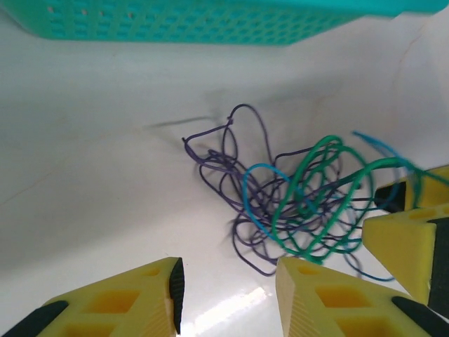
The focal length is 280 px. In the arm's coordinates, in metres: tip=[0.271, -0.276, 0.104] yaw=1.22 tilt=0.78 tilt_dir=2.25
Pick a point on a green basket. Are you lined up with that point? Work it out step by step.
Green basket: at (205, 21)
Spot straight below the gripper: (166, 250)
Gap right in the image ≈ 0.006 m
Gap up in the image ≈ 0.126 m
Image right, in the arm's axes = (cos(yaw), sin(yaw)) = (cos(1.22), sin(1.22)) = (0.344, 0.939)
Image up, in the arm's axes = (-sin(yaw), cos(yaw)) = (-0.939, 0.344)
Move = gap right × image right + gap up × image up = 0.006 × (0.344, 0.939) + 0.126 × (-0.939, 0.344) = (-0.116, 0.049) m
Goal = tip + move = (0.271, -0.276) + (-0.116, 0.049) = (0.155, -0.227) m
Distance to move = √((-0.116)² + 0.049²) = 0.126 m
Lined up (within 0.02 m)? 0.126 ≥ 0.02, so no
